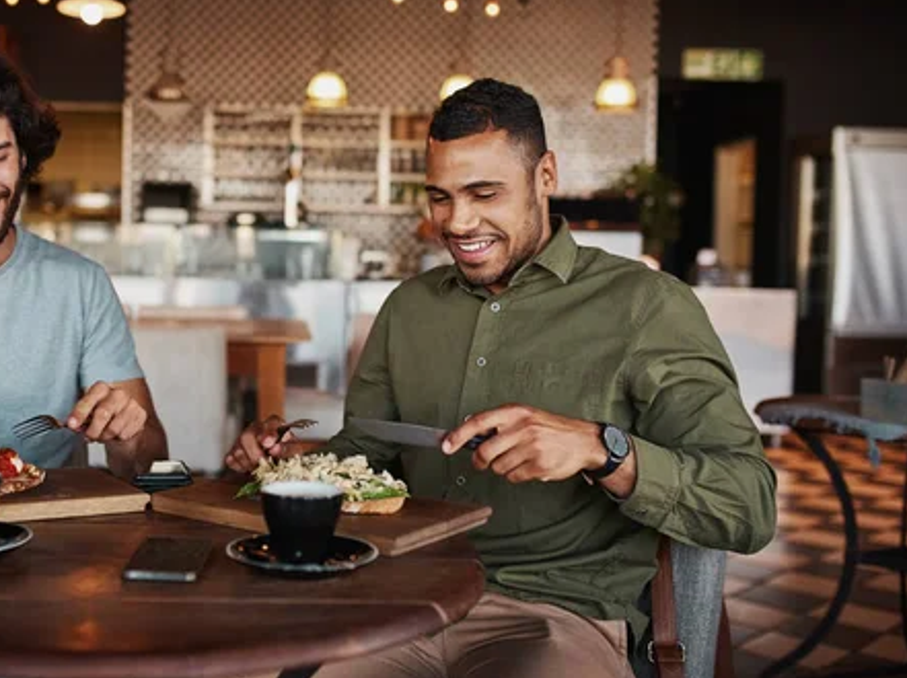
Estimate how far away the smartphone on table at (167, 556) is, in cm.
127.1
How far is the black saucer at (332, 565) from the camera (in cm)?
130.6
